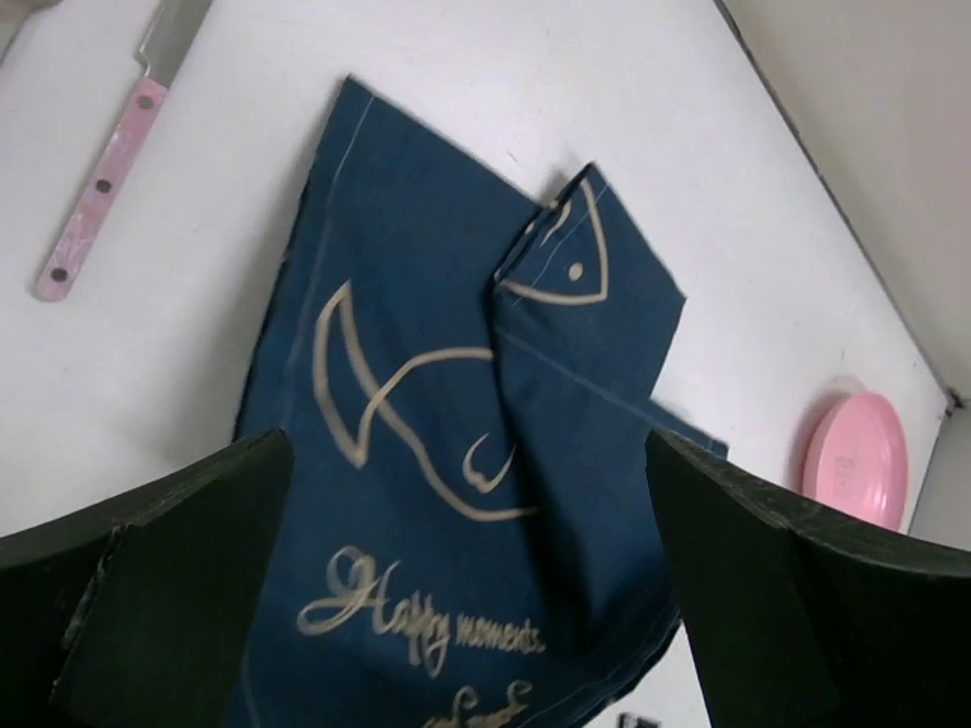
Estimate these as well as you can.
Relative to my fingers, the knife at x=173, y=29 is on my left.
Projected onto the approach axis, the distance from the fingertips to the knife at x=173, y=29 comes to 23.4 centimeters.
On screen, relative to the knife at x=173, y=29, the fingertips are lower.
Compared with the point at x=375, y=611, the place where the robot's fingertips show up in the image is higher.
